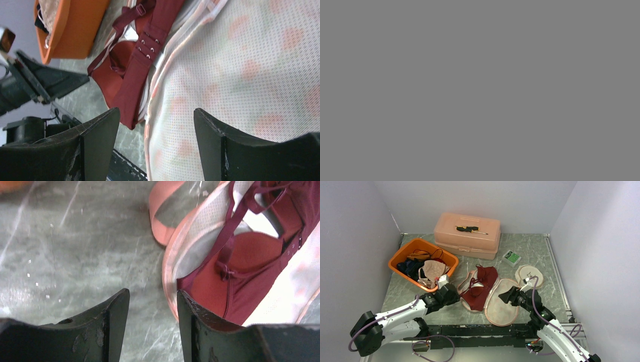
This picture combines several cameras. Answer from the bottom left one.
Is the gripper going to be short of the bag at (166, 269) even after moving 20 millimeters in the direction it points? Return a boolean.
True
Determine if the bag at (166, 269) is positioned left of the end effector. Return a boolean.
False
